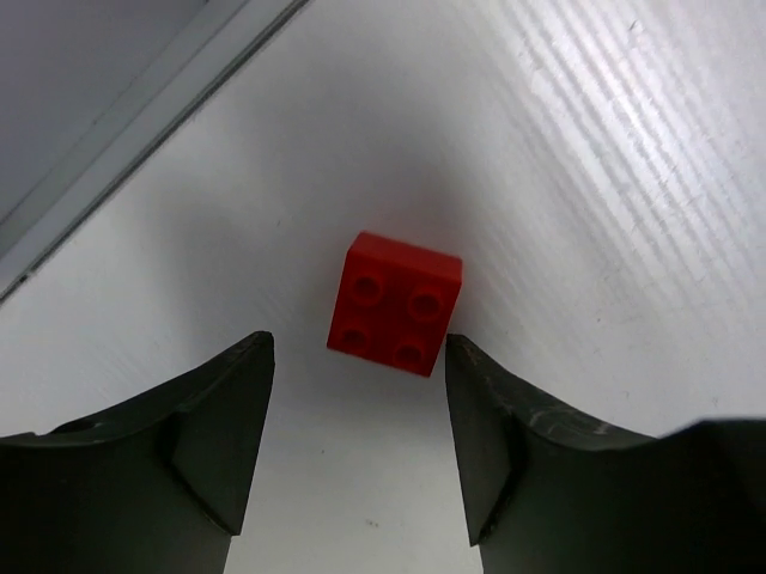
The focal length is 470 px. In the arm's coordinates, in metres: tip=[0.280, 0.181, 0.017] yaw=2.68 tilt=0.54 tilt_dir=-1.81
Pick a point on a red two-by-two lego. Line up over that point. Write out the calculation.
Red two-by-two lego: at (395, 303)
Going straight down, the gripper lands at: (360, 334)
Error right in the image ≈ 0.013 m
Error up in the image ≈ 0.020 m
Image right, in the arm's axes = (cos(yaw), sin(yaw)) = (cos(2.68), sin(2.68)) = (-0.895, 0.445)
Image up, in the arm's axes = (-sin(yaw), cos(yaw)) = (-0.445, -0.895)
Move = error right × image right + error up × image up = 0.013 × (-0.895, 0.445) + 0.020 × (-0.445, -0.895) = (-0.021, -0.012) m
New position = tip + move = (0.280, 0.181) + (-0.021, -0.012) = (0.259, 0.169) m
Length of the move = √((-0.021)² + (-0.012)²) = 0.024 m
Lined up before moving (within 0.02 m)? 0.024 ≥ 0.02, so no
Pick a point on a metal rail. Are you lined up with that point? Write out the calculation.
Metal rail: at (132, 121)
Going straight down, the gripper lands at: (360, 334)
Error right in the image ≈ -0.073 m
Error up in the image ≈ 0.066 m
Image right, in the arm's axes = (cos(yaw), sin(yaw)) = (cos(2.68), sin(2.68)) = (-0.895, 0.445)
Image up, in the arm's axes = (-sin(yaw), cos(yaw)) = (-0.445, -0.895)
Move = error right × image right + error up × image up = -0.073 × (-0.895, 0.445) + 0.066 × (-0.445, -0.895) = (0.036, -0.092) m
New position = tip + move = (0.280, 0.181) + (0.036, -0.092) = (0.316, 0.089) m
Length of the move = √(0.036² + (-0.092)²) = 0.099 m
Lined up (within 0.02 m)? 0.099 ≥ 0.02, so no
